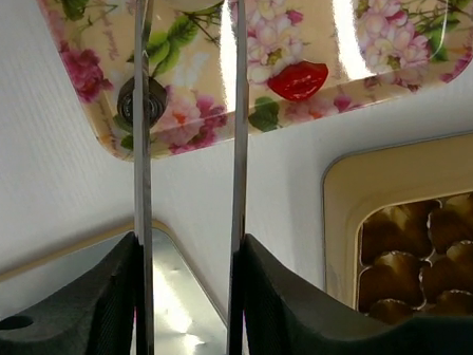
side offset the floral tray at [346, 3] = 3.2 inches right
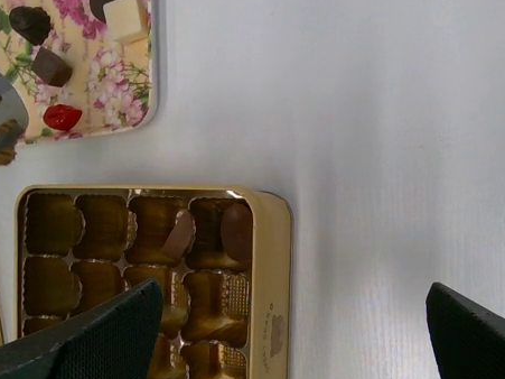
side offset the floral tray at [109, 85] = 5.7 inches left
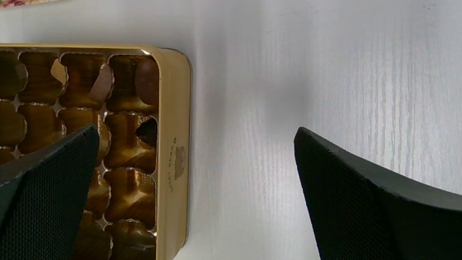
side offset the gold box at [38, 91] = 5.4 inches left
